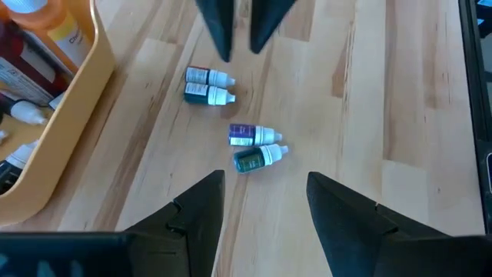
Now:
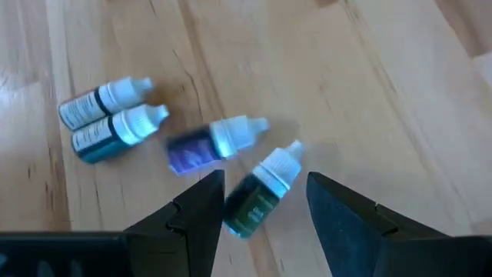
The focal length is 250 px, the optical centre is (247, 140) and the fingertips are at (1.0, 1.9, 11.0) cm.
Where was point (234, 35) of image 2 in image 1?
[286, 83]
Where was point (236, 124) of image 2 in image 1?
[267, 131]
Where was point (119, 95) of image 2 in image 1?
[217, 79]
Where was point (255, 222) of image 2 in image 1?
[249, 167]
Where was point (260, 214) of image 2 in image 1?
[254, 165]
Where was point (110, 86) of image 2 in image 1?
[216, 72]
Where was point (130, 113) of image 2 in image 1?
[218, 90]
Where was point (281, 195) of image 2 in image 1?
[267, 164]
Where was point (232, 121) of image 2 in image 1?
[266, 129]
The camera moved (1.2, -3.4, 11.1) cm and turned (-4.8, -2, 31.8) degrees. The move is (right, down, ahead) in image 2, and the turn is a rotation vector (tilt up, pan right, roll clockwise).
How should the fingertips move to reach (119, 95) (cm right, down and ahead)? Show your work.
In image 1: (217, 79)
Lens distortion: small
Corrected for the turn = (217, 79) rotated by (4.8, 2, -31.8) degrees = (191, 81)
Disparity in x = 191 − 119 = 72 px
Pixels from centre = 191 − 247 = -56 px
Depth = (focal length × move right − pixels from centre × move ahead) / disparity = (250 × 1.2 − (-56) × 11.1) / 72 = (300 − (-621.6)) / 72 = 921.6 / 72 = 12.8 cm
Right of the camera = (x − centre x) × depth / focal length = (119 − 247) × 12.8 / 250 = -6.6 cm
Down from the camera = (y − centre y) × depth / focal length = (95 − 140) × 12.8 / 250 = -2.3 cm
From the fingertips = (right, down, depth) − fingertips = (-6.6, -2.3, 12.8) − (1.0, 1.9, 11.0) = (-7.6, -4.2, 1.8) cm
Between the fingers? no
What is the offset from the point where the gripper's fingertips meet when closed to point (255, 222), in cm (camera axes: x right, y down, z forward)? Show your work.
In image 1: (249, 167)
Lens distortion: small
Corrected for the turn = (249, 167) rotated by (4.8, 2, -31.8) degrees = (266, 140)
Disparity in y = 140 − 222 = -82 px
Pixels from centre = 140 − 140 = 0 px
Depth = (focal length × move down − pixels from centre × move ahead) / disparity = (250 × (-3.4) − 0 × 11.1) / (-82) = (-850 − 0) / (-82) = -850 / (-82) = 10.4 cm
Right of the camera = (x − centre x) × depth / focal length = (255 − 247) × 10.4 / 250 = 0.3 cm
Down from the camera = (y − centre y) × depth / focal length = (222 − 140) × 10.4 / 250 = 3.4 cm
From the fingertips = (right, down, depth) − fingertips = (0.3, 3.4, 10.4) − (1.0, 1.9, 11.0) = (-0.7, 1.5, -0.6) cm
Between the fingers? maybe
